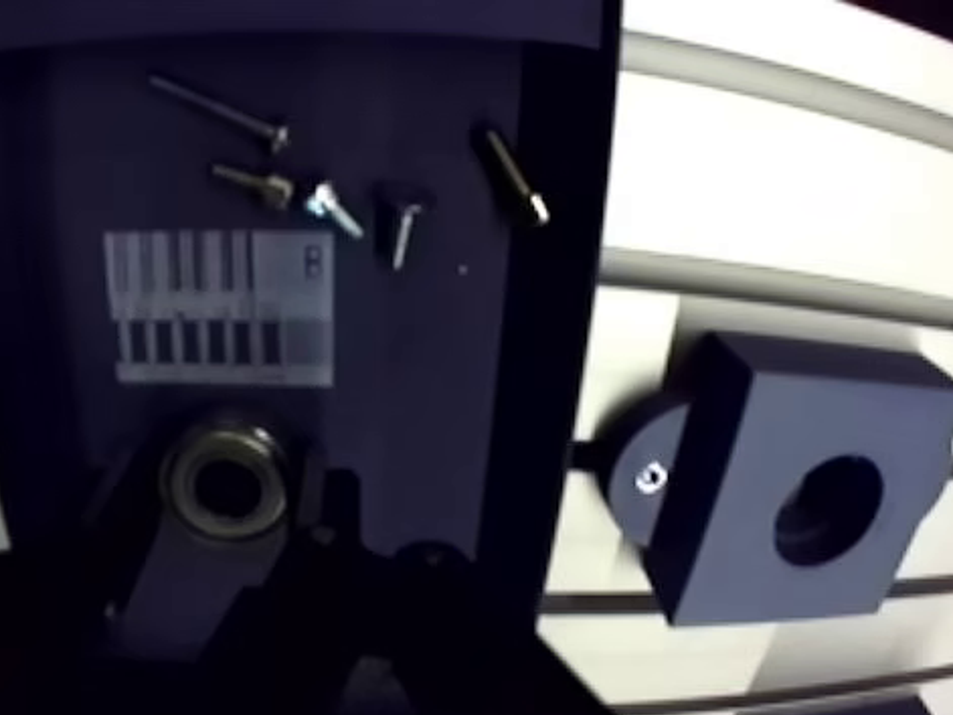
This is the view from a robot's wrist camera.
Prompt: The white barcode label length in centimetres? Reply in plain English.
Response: That's around 5.0 centimeters.

